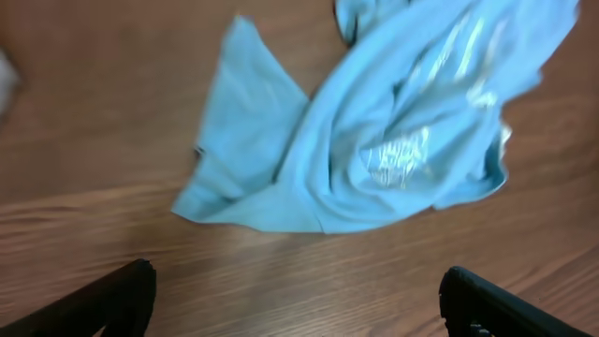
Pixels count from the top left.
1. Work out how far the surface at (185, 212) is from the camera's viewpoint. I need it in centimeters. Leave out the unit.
22.2
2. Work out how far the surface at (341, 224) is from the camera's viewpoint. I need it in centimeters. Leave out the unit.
24.8
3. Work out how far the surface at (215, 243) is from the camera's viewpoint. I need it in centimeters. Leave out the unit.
22.5
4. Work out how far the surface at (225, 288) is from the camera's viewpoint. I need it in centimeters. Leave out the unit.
22.5
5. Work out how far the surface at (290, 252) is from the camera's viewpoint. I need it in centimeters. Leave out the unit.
23.8
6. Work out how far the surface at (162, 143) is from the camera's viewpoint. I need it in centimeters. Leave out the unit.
22.1
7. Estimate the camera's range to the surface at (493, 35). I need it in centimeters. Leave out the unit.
28.1
